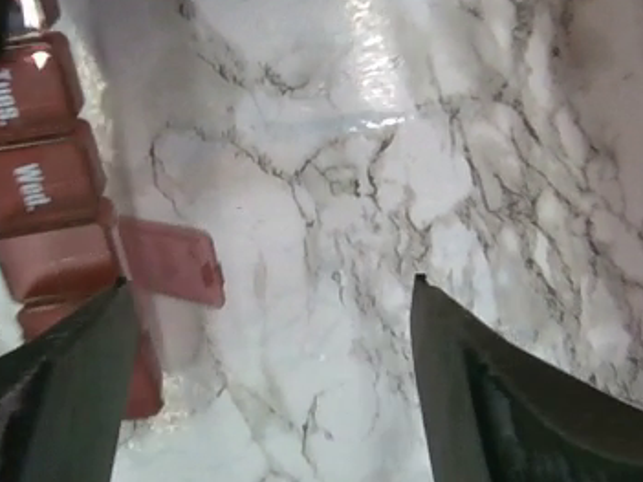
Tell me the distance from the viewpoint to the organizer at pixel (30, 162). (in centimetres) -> Maybe 21.3 centimetres.
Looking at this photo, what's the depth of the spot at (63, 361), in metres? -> I'd say 0.105 metres.
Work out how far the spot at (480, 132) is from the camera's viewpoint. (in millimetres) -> About 292 millimetres from the camera.
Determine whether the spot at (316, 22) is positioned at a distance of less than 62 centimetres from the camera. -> Yep.
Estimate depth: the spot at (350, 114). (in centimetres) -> It's 29.2 centimetres away.
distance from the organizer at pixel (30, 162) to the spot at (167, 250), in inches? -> Just about 3.5 inches.
